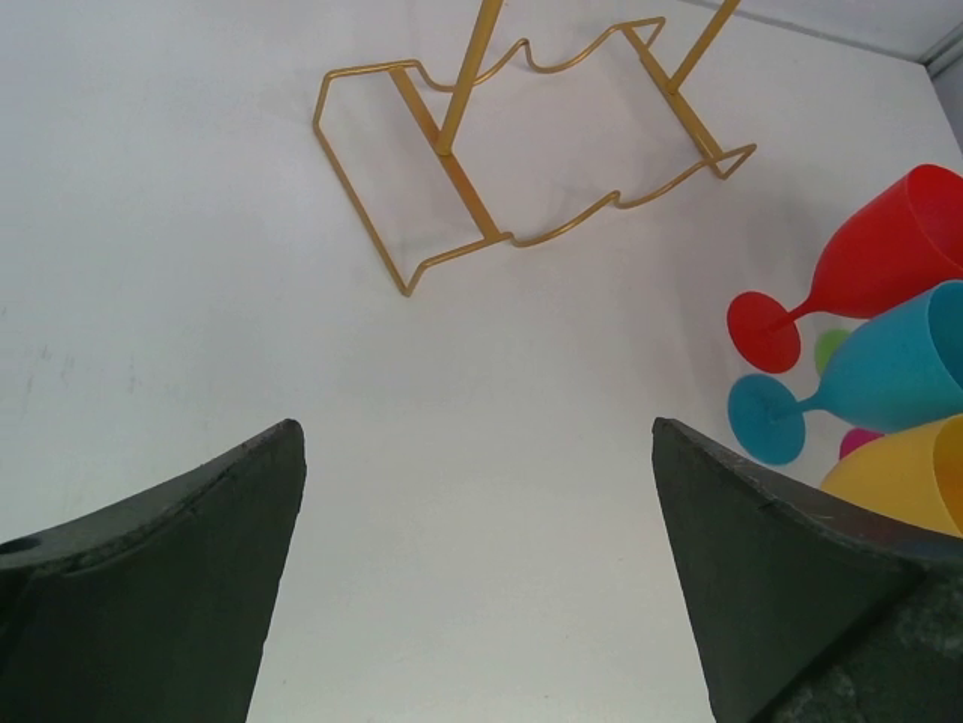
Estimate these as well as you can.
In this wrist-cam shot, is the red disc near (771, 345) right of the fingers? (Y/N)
Y

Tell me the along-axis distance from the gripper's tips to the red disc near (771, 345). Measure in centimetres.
24.2 cm

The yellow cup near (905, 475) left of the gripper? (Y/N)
N

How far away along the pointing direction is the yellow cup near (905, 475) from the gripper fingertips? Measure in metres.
0.058 m

